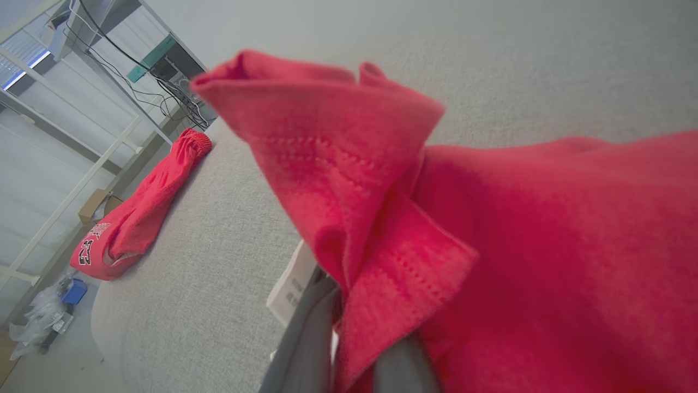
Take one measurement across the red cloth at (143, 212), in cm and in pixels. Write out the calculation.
Real size ~ 21.4 cm
Edges: (86, 273), (210, 143)
Apparent size = sqrt((210 - 86)**2 + (273 - 143)**2) = 180 px
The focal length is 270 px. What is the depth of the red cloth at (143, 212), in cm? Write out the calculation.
Depth = focal length * real size / apparent size = 270 * 21.4 / 180 = 32.1 cm
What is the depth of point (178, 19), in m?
0.681
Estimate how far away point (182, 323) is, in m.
0.206
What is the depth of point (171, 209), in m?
0.326
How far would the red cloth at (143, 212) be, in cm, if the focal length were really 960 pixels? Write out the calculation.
Depth = focal length * real size / apparent size = 960 * 21.4 / 180 = 114.1 cm
